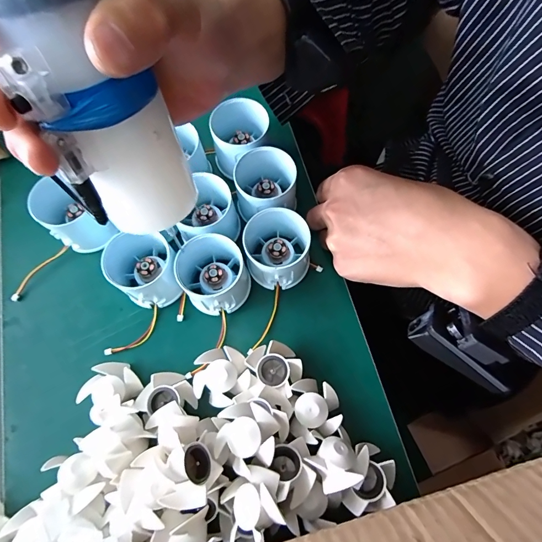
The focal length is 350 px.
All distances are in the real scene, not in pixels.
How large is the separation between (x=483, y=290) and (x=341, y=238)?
0.096 m

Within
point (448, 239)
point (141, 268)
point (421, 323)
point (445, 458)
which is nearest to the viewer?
point (448, 239)

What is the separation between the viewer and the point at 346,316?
0.989 feet

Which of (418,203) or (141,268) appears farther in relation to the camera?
(141,268)

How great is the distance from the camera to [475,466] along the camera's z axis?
1.795ft

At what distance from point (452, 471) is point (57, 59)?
68.3 centimetres

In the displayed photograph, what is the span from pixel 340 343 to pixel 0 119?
255 millimetres

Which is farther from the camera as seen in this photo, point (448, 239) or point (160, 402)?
point (160, 402)

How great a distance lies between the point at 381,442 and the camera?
265mm

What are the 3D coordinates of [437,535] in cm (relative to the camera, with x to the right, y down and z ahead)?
(8.6, 13.7, 18.4)

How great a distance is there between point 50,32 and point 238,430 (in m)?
0.230

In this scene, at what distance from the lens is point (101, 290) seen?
1.027ft

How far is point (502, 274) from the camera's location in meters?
0.213

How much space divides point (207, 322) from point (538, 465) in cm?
24.3

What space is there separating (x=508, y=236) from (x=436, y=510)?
0.163 metres

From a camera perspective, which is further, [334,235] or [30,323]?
[30,323]

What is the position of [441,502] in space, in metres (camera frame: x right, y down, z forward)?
(0.097, 0.132, 0.202)

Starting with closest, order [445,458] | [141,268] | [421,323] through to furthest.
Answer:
[421,323], [141,268], [445,458]

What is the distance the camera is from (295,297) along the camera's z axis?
306 millimetres

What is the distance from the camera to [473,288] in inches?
8.75

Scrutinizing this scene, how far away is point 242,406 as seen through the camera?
9.70 inches

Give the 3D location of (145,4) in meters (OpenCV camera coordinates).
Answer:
(-0.045, -0.096, 0.127)

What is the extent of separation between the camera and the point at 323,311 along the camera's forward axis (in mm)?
304
